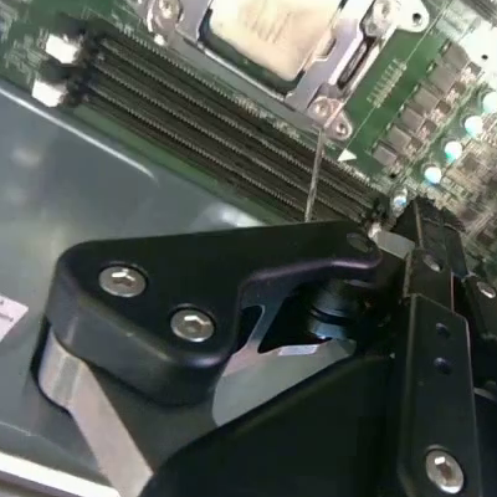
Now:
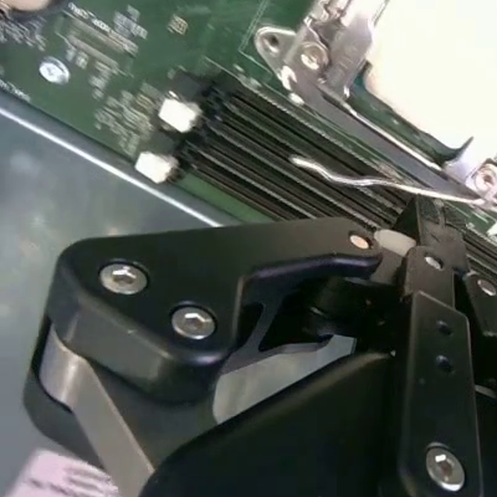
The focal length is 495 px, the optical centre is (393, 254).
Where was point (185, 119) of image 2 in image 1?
[68, 53]
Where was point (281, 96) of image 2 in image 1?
[150, 39]
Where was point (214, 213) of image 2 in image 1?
[108, 141]
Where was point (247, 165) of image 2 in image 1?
[130, 99]
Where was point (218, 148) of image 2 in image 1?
[103, 83]
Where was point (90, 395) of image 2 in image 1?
on the gripper
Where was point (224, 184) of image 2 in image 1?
[113, 115]
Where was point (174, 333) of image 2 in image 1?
on the gripper
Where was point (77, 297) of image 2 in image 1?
on the gripper
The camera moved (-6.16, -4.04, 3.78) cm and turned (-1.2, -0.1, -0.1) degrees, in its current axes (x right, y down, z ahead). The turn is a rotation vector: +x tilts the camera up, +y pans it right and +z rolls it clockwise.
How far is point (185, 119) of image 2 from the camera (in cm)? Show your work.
Same point in image 1: (68, 53)
Lens distortion: too large to triangulate
Depth ~ 14.6 cm
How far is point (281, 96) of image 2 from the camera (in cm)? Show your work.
Same point in image 1: (150, 39)
Lens distortion: small
Corrected for the turn = (150, 39) rotated by (1.2, 0.1, 0.1) degrees = (149, 26)
Disparity in x = 149 - 281 = -132 px
Pixels from centre = 149 - 393 = -244 px
Depth = (focal length * move right - pixels from centre * move ahead) / disparity = (495 * (-6.16) - (-244) * 3.78) / (-132) = (-3049.2 - (-922.32)) / (-132) = -2126.88 / (-132) = 16.1 cm
